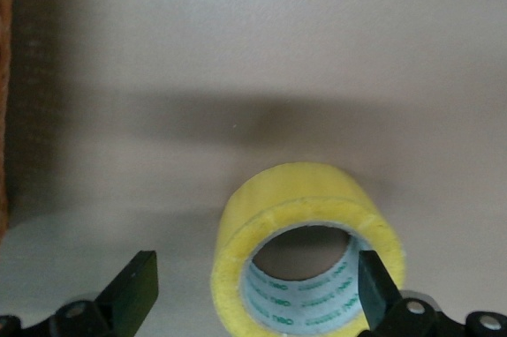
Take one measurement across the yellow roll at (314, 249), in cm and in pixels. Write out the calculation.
True size ≈ 10.6 cm
Endpoints: (215, 249), (401, 249)
Size in pixels = 401 - 215 = 186 px
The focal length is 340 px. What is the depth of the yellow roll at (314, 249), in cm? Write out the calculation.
Depth = focal length · true size / size in pixels = 340 · 10.6 / 186 = 19.4 cm
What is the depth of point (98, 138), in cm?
20.2
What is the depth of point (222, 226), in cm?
20.9
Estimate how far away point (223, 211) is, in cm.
22.6
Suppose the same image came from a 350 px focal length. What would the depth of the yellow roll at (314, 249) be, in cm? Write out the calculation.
Depth = focal length · true size / size in pixels = 350 · 10.6 / 186 = 19.9 cm
